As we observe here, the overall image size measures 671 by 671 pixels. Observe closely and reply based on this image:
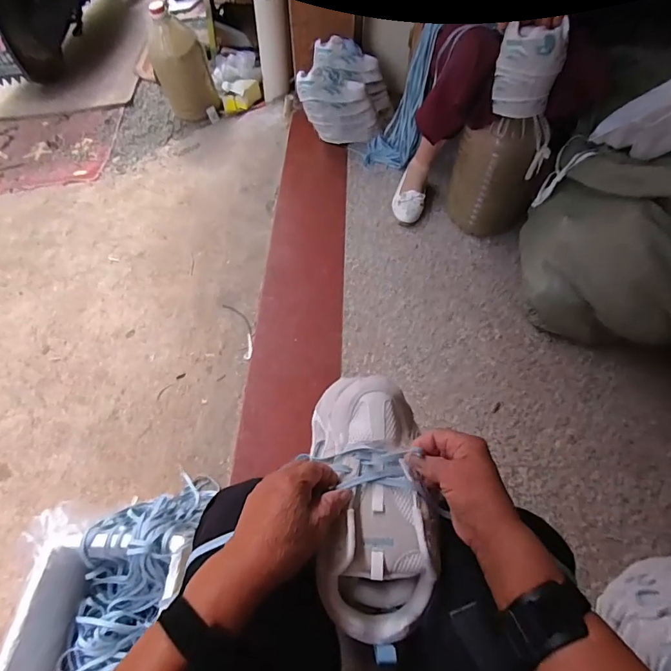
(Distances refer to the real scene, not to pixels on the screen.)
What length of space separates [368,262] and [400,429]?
2.594ft

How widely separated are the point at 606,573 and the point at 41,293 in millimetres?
1502

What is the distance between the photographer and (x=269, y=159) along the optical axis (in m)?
1.46

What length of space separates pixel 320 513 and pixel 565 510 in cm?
66.9

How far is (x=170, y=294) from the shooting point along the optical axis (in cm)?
119.5

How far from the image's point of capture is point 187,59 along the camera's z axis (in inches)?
59.93

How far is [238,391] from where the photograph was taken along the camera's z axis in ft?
3.29

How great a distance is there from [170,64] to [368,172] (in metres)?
0.80

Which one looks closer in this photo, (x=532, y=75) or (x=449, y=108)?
(x=532, y=75)

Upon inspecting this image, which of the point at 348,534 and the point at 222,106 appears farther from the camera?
the point at 222,106

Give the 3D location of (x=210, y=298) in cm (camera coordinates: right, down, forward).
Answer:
(-33.6, -10.0, 117.5)

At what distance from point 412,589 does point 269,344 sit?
70.9cm

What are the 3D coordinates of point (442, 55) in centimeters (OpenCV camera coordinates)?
(25.8, -67.1, 104.7)

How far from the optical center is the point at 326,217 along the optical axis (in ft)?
4.22

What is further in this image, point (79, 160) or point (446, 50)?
point (79, 160)

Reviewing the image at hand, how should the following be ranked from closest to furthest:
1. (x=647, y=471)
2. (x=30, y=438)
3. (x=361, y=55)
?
(x=647, y=471) < (x=30, y=438) < (x=361, y=55)

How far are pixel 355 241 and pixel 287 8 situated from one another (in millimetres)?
848

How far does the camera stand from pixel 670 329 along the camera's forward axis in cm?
87.9

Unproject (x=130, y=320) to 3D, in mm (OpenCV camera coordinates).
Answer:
(-542, -38, 1156)

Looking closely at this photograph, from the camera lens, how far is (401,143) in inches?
53.91

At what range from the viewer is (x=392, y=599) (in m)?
0.41

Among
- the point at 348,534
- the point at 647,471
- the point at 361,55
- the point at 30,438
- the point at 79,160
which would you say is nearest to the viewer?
the point at 348,534

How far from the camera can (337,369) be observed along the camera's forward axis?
3.319ft
